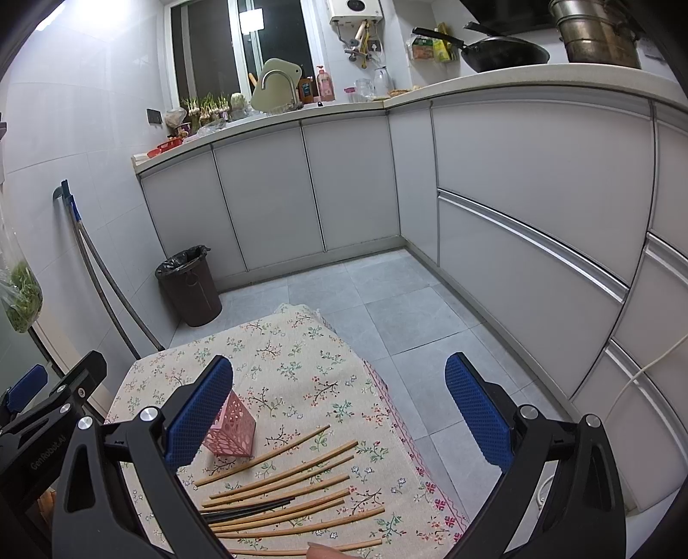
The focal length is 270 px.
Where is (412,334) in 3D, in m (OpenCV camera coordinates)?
(0.248, 0.172, 0.865)

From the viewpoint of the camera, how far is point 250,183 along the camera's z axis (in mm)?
1079

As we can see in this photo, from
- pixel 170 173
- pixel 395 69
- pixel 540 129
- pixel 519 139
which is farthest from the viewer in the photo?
pixel 395 69

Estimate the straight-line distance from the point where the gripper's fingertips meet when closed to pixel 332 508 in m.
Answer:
0.273

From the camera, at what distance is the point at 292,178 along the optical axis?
1.110 m

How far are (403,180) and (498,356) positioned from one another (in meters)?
0.856

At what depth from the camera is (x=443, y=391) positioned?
649mm

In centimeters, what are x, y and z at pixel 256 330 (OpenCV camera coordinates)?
(-18.3, 10.2, 56.0)

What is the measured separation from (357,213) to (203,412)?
1.254 m

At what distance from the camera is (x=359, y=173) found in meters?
1.162

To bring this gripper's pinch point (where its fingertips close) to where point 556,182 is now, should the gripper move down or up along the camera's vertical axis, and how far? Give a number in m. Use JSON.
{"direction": "up", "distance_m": 0.242}

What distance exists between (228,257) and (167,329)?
0.462 metres

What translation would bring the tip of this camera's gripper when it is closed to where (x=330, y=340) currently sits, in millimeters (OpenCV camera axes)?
(-18, 77, 397)

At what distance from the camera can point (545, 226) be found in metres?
0.445

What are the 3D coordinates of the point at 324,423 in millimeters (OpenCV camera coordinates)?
(-23, 212, 363)

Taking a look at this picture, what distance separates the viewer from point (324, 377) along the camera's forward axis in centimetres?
43.1

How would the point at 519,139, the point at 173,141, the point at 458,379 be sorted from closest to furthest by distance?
the point at 458,379 < the point at 519,139 < the point at 173,141

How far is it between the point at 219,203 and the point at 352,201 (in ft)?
2.058

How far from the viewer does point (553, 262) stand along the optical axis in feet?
1.457

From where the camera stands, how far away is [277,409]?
39.5 centimetres

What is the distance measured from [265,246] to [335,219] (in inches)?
14.29

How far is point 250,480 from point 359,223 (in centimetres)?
118.3

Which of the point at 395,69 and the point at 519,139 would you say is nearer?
the point at 519,139

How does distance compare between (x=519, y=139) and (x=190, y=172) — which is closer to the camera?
(x=519, y=139)

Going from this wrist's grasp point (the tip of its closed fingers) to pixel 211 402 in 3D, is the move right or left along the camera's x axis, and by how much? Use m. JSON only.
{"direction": "left", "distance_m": 0.051}

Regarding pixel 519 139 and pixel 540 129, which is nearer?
pixel 540 129

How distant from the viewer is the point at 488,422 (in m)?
0.070
